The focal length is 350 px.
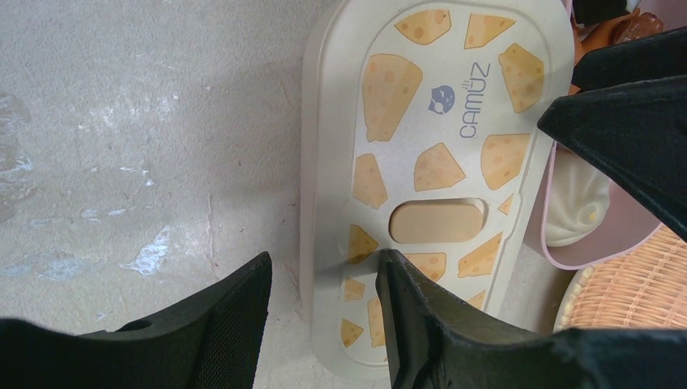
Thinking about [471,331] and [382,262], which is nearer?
[471,331]

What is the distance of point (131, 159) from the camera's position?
153 millimetres

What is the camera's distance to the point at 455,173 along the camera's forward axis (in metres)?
0.140

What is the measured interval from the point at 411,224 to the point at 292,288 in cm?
9.4

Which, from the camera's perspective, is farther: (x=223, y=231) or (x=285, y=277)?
(x=285, y=277)

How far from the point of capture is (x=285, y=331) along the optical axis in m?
0.213

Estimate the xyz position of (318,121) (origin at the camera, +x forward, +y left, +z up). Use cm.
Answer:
(11.7, 1.0, 2.5)

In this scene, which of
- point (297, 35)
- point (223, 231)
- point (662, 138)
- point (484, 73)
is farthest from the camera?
point (223, 231)

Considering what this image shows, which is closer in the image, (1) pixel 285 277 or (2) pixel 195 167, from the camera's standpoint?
(2) pixel 195 167

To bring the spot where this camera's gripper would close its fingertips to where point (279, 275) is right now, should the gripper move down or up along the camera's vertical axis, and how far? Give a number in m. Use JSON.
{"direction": "down", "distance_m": 0.020}

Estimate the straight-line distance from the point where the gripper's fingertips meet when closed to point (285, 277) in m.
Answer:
0.062

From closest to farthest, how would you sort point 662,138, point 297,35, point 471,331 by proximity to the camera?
point 471,331
point 662,138
point 297,35

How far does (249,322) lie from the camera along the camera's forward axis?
0.110 meters

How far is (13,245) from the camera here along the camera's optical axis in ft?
0.500

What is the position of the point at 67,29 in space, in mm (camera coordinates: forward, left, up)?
(131, 107, 64)

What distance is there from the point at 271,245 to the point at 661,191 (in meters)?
0.163

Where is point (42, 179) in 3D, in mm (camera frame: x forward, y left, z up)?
(146, 130, 8)

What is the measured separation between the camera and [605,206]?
0.192 m

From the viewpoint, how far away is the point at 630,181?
0.360ft

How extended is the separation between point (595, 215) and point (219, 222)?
202 mm

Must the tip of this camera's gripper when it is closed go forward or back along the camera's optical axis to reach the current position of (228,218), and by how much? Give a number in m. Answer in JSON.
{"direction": "forward", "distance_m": 0.028}

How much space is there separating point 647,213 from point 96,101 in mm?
311

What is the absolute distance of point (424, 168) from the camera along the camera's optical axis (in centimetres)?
13.6

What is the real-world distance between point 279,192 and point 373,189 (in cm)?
6.4

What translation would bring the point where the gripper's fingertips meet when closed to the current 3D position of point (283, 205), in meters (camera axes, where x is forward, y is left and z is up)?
(0.034, 0.026, 0.020)

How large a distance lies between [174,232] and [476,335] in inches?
6.03

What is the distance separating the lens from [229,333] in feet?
0.301
